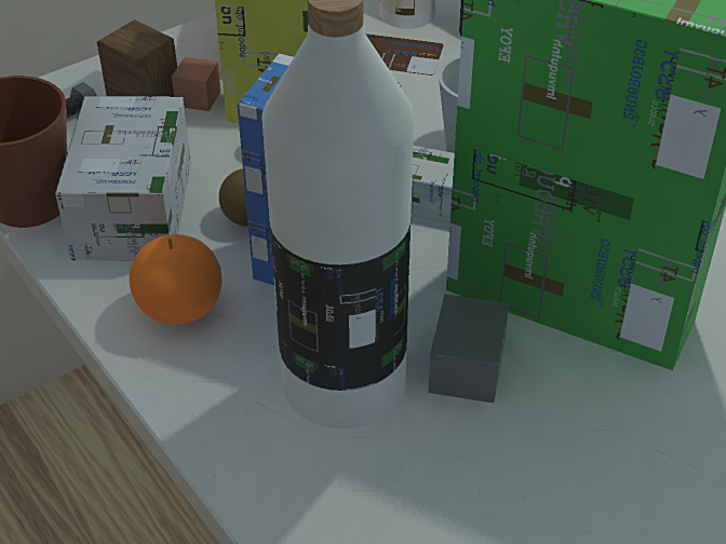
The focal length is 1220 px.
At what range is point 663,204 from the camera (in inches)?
30.83

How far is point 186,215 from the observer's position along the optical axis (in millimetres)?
997

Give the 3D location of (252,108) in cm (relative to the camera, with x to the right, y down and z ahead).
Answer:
(-7.5, -11.0, 82.4)

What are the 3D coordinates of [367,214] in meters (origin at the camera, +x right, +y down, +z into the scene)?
(0.003, -0.033, 0.706)

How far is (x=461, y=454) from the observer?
2.691 feet

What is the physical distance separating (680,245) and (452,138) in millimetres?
275

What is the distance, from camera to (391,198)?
0.710 meters

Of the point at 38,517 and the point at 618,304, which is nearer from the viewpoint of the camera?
the point at 618,304

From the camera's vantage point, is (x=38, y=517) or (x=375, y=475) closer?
(x=375, y=475)

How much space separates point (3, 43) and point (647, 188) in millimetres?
906

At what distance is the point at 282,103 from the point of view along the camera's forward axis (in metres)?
0.683

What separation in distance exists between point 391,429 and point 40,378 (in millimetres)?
1062

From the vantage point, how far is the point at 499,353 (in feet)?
2.726

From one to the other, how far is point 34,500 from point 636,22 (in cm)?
119.7

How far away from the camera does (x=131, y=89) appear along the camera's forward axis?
1078 mm

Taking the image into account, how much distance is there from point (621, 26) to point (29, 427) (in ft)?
4.086

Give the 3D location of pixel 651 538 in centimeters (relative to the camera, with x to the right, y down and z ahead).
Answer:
(18.3, 16.8, 77.2)

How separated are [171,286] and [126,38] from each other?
30.8 centimetres

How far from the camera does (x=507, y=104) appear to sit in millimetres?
792

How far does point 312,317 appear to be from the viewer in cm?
76.6
